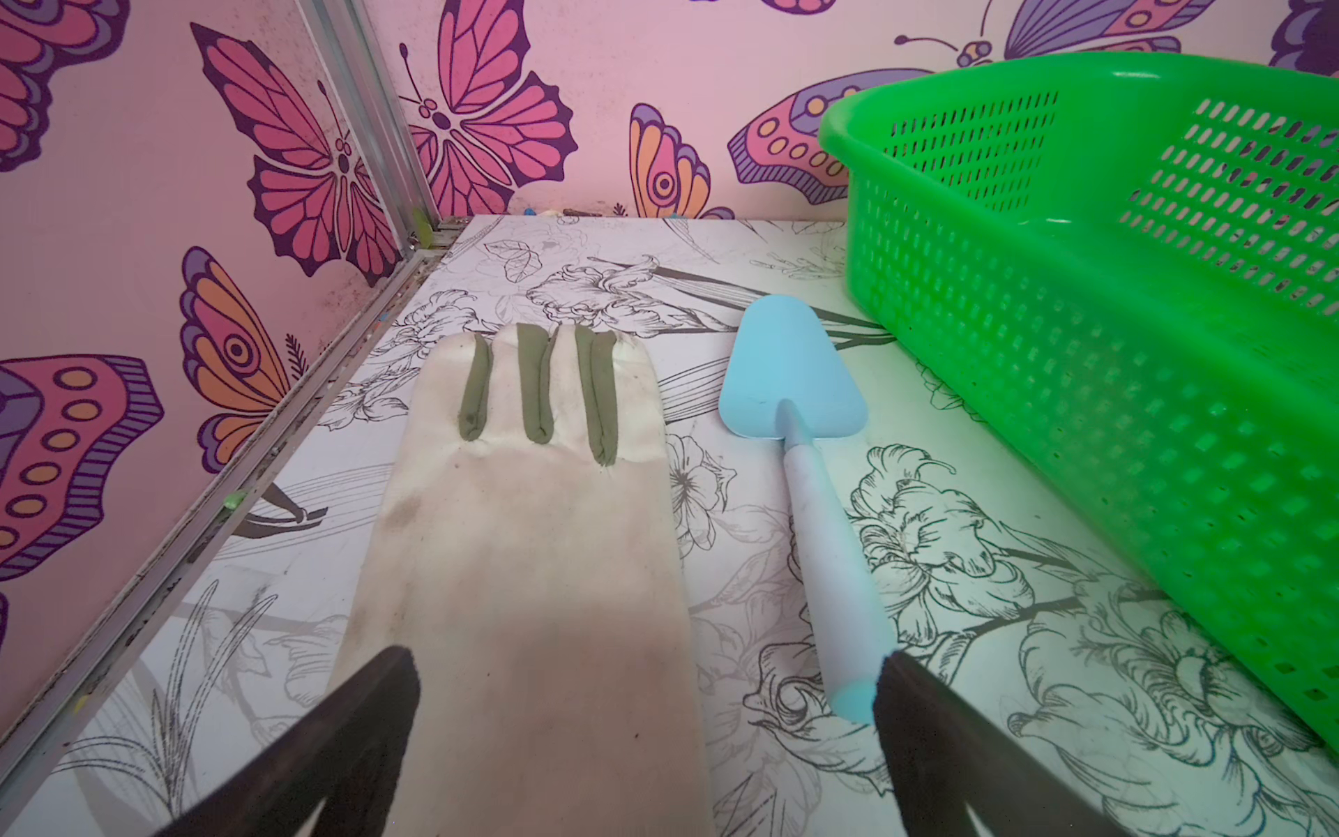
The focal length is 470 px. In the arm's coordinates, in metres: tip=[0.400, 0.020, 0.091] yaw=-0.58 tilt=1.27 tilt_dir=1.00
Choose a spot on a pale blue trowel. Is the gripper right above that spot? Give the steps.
Pale blue trowel: pixel (793, 377)
Going straight down, the gripper lands at: (658, 767)
Offset right in the image ≈ 0.075 m
Offset up in the image ≈ 0.156 m
Image right, in the arm's axes = (cos(yaw), sin(yaw)) = (cos(-0.58), sin(-0.58)) = (0.836, -0.548)
Image up, in the arm's axes = (-sin(yaw), cos(yaw)) = (0.548, 0.836)
Move = offset right × image right + offset up × image up = 0.075 × (0.836, -0.548) + 0.156 × (0.548, 0.836) = (0.148, 0.089) m
New position = tip + move = (0.400, 0.020) + (0.148, 0.089) = (0.548, 0.109) m
Distance to move = √(0.148² + 0.089²) = 0.173 m
Lined up (within 0.02 m)? 0.173 ≥ 0.02, so no
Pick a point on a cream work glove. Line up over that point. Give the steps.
Cream work glove: pixel (528, 552)
Going straight down, the gripper lands at: (658, 767)
Offset right in the image ≈ -0.052 m
Offset up in the image ≈ 0.068 m
Image right, in the arm's axes = (cos(yaw), sin(yaw)) = (cos(-0.58), sin(-0.58)) = (0.836, -0.548)
Image up, in the arm's axes = (-sin(yaw), cos(yaw)) = (0.548, 0.836)
Move = offset right × image right + offset up × image up = -0.052 × (0.836, -0.548) + 0.068 × (0.548, 0.836) = (-0.006, 0.085) m
New position = tip + move = (0.400, 0.020) + (-0.006, 0.085) = (0.394, 0.105) m
Distance to move = √((-0.006)² + 0.085²) = 0.085 m
Lined up already (within 0.02 m)? 0.085 ≥ 0.02, so no
